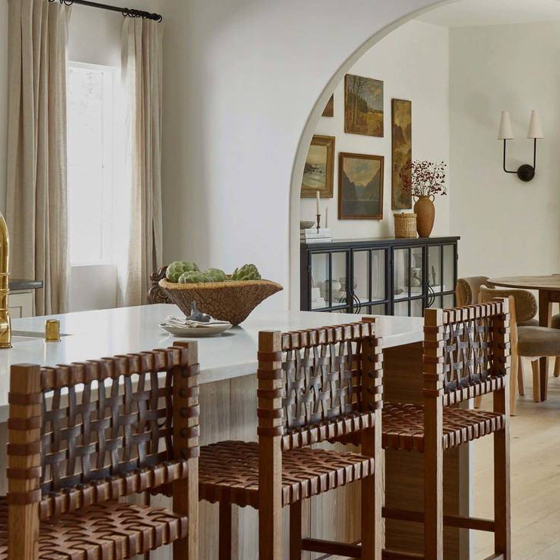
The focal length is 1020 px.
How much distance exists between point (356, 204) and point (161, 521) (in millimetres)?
5650

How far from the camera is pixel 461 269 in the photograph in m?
8.83

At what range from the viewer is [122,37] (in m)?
5.89

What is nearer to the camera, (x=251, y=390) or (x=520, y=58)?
(x=251, y=390)

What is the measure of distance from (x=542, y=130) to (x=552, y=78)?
44 cm

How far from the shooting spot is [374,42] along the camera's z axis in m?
5.55

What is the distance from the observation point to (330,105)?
23.6 feet

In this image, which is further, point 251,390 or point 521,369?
point 521,369

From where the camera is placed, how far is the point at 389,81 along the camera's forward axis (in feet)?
25.8

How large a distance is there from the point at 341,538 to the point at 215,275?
3.37ft

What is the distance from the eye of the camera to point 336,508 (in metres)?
3.42

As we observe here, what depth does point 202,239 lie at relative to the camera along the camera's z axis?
6182mm

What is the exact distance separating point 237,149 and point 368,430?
370cm

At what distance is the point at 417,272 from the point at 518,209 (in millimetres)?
1457

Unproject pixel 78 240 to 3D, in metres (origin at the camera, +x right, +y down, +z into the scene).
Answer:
(-1.14, -0.22, 5.85)

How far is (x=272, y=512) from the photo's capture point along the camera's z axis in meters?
2.24

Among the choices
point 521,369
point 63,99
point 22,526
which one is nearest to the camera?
point 22,526

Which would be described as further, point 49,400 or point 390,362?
point 390,362

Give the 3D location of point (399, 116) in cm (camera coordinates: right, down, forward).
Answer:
(94, -128, 797)

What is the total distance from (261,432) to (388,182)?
582 centimetres

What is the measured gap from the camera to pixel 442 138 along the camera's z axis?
341 inches

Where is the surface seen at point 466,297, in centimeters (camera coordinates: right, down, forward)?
(118, 11, 646)

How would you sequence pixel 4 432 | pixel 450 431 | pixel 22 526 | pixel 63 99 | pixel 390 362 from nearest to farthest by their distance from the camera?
pixel 22 526 < pixel 4 432 < pixel 450 431 < pixel 390 362 < pixel 63 99
